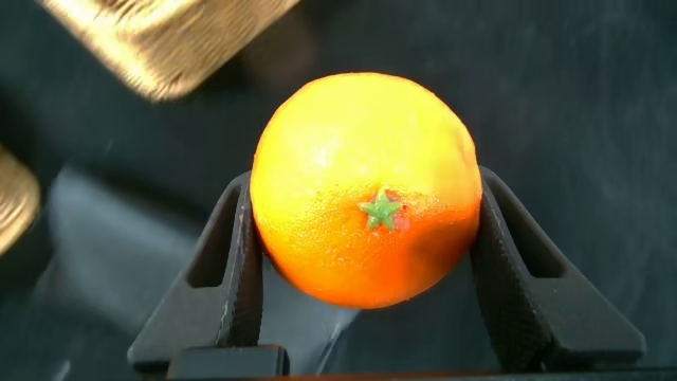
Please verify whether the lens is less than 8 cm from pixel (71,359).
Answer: no
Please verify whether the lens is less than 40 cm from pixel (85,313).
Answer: yes
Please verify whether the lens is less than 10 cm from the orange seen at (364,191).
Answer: yes
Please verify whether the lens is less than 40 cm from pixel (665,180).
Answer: yes
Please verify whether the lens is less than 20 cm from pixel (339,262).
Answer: yes
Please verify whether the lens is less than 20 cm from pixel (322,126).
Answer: yes
